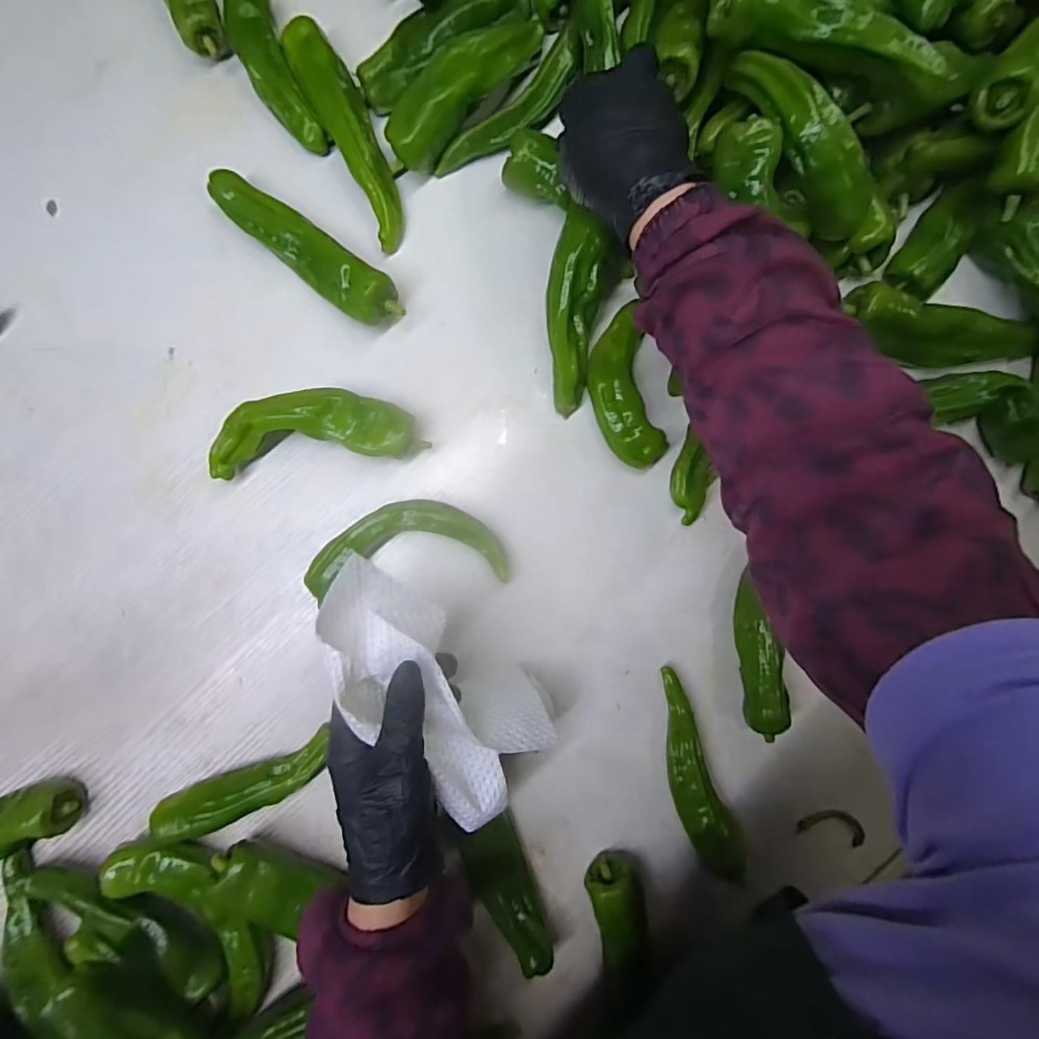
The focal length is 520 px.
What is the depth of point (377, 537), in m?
0.378
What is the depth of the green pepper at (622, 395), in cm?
38.9
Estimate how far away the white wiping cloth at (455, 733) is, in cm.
32.0
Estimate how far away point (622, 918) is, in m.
0.374
